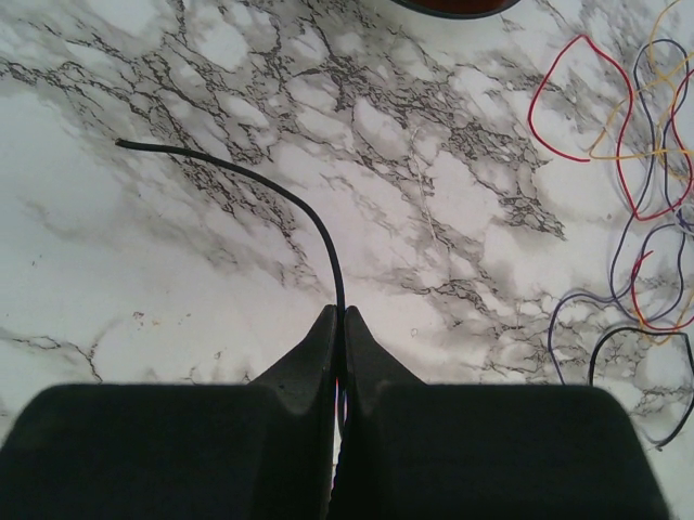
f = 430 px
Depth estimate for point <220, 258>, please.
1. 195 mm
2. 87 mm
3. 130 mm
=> 1. 195 mm
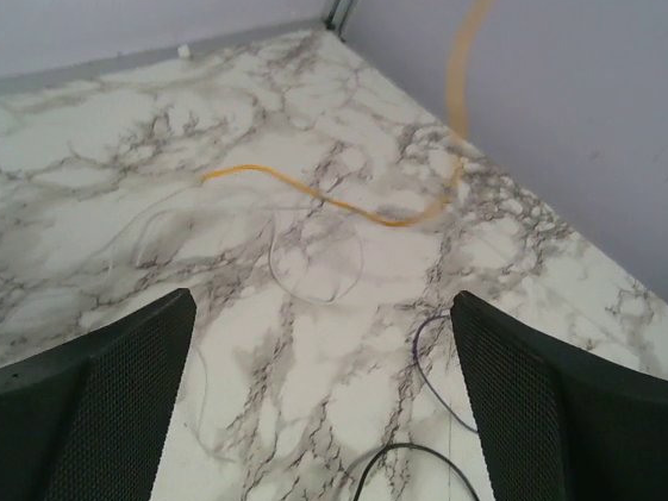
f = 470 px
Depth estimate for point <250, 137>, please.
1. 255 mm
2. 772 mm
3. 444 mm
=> 3. 444 mm
